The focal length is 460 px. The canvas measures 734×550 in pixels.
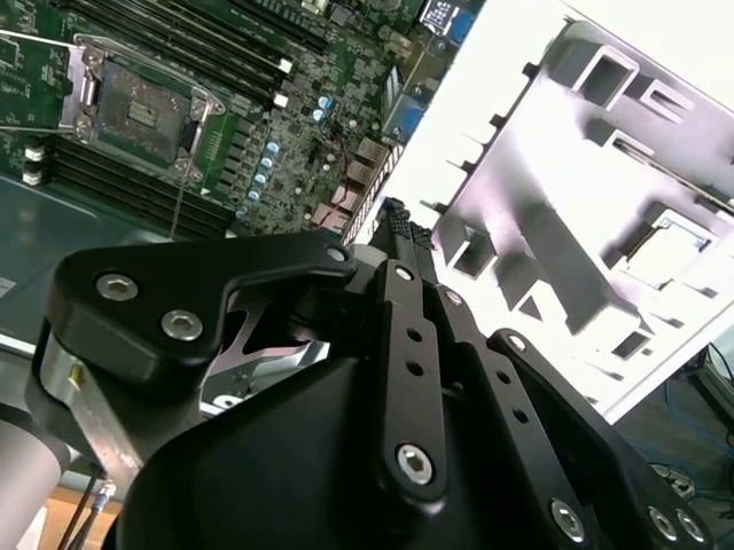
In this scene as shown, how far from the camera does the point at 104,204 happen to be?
35.4 cm

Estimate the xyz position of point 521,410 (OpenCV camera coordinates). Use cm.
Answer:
(2.9, 2.6, 8.5)

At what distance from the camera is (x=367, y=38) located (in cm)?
29.0

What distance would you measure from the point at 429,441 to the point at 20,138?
391 millimetres

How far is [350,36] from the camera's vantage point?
29.0cm

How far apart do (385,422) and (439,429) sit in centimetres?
1.0

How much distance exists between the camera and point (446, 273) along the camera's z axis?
408mm

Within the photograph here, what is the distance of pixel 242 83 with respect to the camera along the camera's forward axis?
305mm

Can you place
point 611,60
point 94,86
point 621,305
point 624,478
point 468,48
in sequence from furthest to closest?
point 94,86
point 611,60
point 621,305
point 468,48
point 624,478

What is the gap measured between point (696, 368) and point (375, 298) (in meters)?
1.312

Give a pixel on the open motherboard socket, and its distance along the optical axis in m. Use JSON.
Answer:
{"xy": [143, 108], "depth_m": 0.315}

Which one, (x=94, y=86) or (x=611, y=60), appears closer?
(x=611, y=60)

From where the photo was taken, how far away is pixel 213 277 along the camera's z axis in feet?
0.286

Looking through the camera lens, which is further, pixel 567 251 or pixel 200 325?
pixel 567 251

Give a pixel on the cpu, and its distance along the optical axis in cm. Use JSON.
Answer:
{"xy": [671, 246], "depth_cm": 36.3}

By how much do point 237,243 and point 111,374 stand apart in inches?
1.51

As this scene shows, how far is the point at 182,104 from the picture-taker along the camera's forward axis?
0.312 m

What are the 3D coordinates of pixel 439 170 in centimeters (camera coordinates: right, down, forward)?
(5.8, -8.0, 35.6)

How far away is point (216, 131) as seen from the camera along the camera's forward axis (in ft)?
1.061
